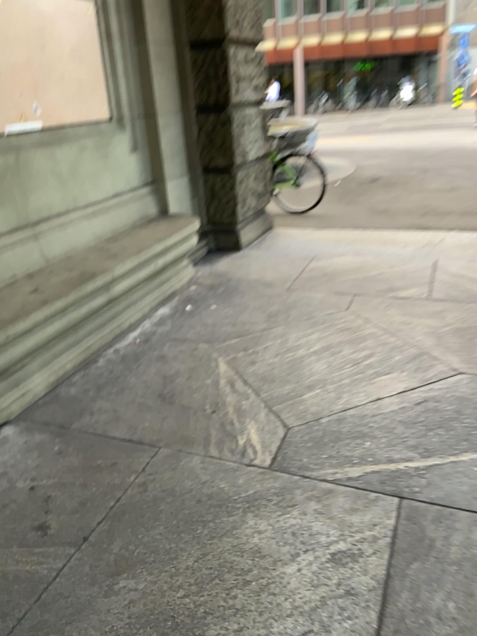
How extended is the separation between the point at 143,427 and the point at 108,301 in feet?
3.21

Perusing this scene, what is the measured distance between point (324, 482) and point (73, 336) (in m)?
1.60

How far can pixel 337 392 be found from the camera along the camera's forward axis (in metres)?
2.60

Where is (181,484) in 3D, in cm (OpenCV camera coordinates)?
(-22, 64, 207)

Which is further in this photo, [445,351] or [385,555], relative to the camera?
[445,351]

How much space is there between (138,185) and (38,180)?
1071mm

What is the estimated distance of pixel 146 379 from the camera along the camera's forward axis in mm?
2821

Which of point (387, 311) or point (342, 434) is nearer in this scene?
point (342, 434)

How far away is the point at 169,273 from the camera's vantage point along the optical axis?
151 inches

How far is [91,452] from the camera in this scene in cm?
229

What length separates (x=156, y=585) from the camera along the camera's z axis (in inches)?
65.6

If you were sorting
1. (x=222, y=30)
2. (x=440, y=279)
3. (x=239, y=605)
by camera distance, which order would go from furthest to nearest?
1. (x=222, y=30)
2. (x=440, y=279)
3. (x=239, y=605)

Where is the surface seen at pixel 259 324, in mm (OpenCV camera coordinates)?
(132, 39, 3370)

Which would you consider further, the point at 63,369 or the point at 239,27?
the point at 239,27

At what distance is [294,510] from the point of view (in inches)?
75.6

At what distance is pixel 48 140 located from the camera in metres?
3.17

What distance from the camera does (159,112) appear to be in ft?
13.8

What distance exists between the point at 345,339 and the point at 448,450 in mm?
1052

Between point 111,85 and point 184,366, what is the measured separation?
2091mm

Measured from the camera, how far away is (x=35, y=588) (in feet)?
5.55

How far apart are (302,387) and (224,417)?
0.44 m

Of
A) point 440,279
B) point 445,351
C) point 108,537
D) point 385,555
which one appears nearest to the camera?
point 385,555

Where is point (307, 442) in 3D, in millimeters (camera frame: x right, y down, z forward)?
(290, 523, 2273)
